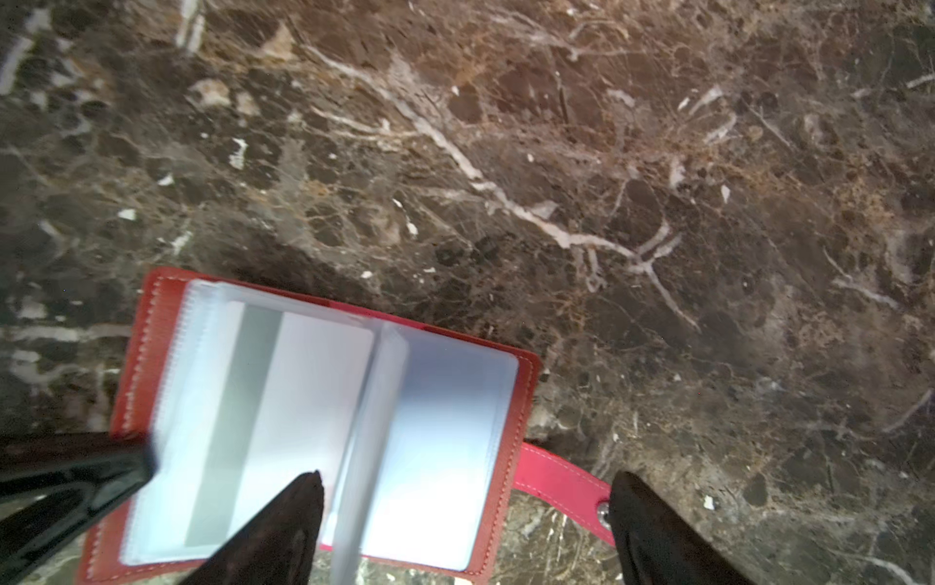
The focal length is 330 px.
With respect to the fingers, the red card holder at (102, 567) is located on the left.
In the end effector's frame, the red card holder at (102, 567)'s up/down displacement from the approach line is 3.9 cm down.
